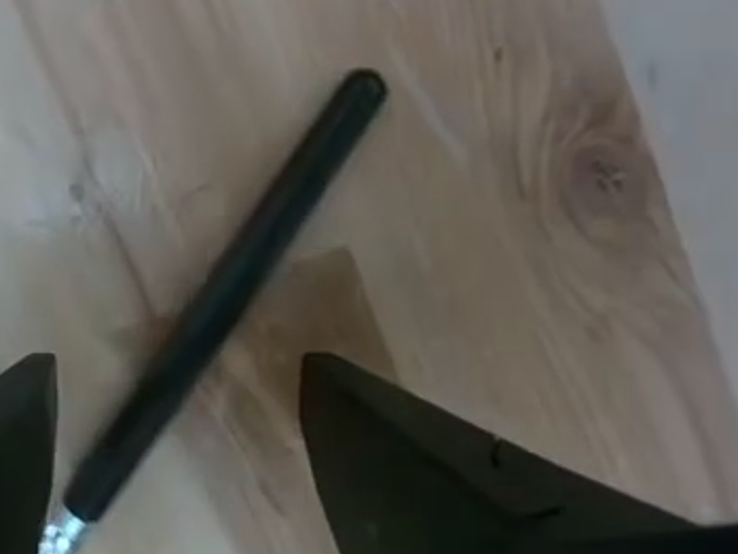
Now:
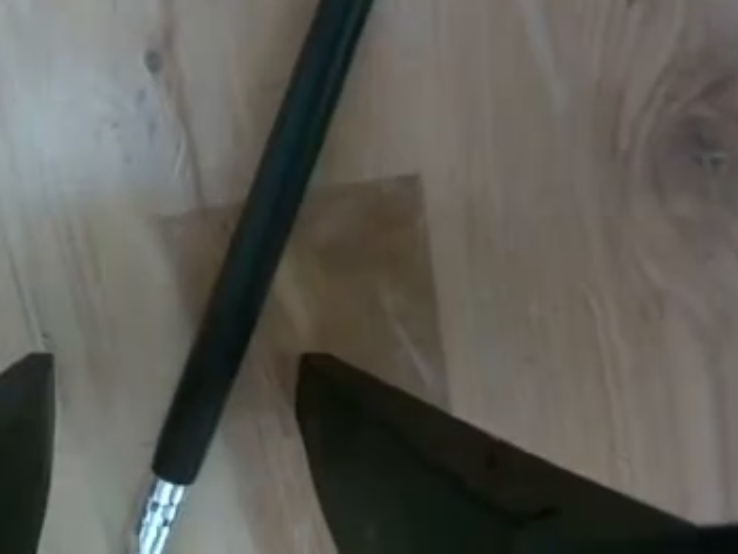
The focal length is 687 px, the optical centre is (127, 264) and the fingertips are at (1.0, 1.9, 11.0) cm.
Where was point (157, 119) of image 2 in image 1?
[92, 241]
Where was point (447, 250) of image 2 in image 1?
[390, 311]
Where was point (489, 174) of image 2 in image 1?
[412, 235]
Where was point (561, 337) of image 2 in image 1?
[519, 372]
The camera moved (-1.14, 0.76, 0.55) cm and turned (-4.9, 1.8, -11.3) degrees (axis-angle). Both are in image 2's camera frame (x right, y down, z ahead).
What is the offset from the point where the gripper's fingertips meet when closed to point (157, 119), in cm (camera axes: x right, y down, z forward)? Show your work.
In image 1: (92, 241)
Lens distortion: small
Corrected for the turn = (92, 241) rotated by (4.9, -1.8, 11.3) degrees = (81, 174)
Disparity in x = 81 - 157 = -76 px
Pixels from centre = 81 - 127 = -46 px
Depth = (focal length * move right - pixels from centre * move ahead) / disparity = (687 * (-1.14) - (-46) * 0.55) / (-76) = (-783.18 - (-25.3)) / (-76) = -757.88 / (-76) = 10.0 cm
Right of the camera = (x - centre x) * depth / focal length = (157 - 127) * 10.0 / 687 = 0.4 cm
Down from the camera = (y - centre y) * depth / focal length = (119 - 264) * 10.0 / 687 = -2.1 cm
Offset = (right, down, depth) - fingertips = (0.4, -2.1, 10.0) - (1.0, 1.9, 11.0) = (-0.6, -4.0, -1.0) cm
Is that point where the fingertips would close? no
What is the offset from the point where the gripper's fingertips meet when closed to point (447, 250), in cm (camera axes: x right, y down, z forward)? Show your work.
In image 1: (390, 311)
Lens distortion: small
Corrected for the turn = (390, 311) rotated by (4.9, -1.8, 11.3) degrees = (356, 300)
Disparity in x = 356 - 447 = -91 px
Pixels from centre = 356 - 127 = 229 px
Depth = (focal length * move right - pixels from centre * move ahead) / disparity = (687 * (-1.14) - 229 * 0.55) / (-91) = (-783.18 - 125.95) / (-91) = -909.13 / (-91) = 10.0 cm
Right of the camera = (x - centre x) * depth / focal length = (447 - 127) * 10.0 / 687 = 4.7 cm
Down from the camera = (y - centre y) * depth / focal length = (250 - 264) * 10.0 / 687 = -0.2 cm
Offset = (right, down, depth) - fingertips = (4.7, -0.2, 10.0) - (1.0, 1.9, 11.0) = (3.7, -2.1, -1.0) cm
Is that point where the fingertips would close? no
